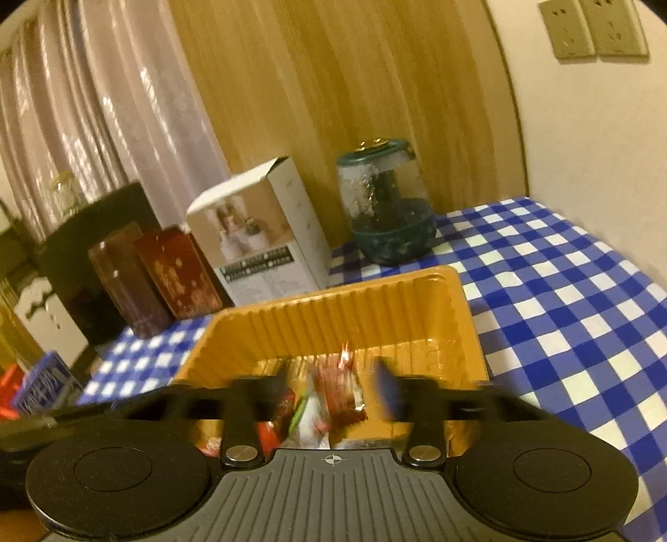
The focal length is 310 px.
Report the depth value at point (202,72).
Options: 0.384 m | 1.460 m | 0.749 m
0.384 m
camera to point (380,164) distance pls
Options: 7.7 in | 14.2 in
14.2 in
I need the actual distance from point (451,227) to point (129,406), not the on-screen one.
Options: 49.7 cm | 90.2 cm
49.7 cm
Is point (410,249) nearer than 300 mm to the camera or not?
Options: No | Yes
No
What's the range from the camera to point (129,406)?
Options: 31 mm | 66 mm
66 mm
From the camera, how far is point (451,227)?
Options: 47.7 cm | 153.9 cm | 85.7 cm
47.7 cm
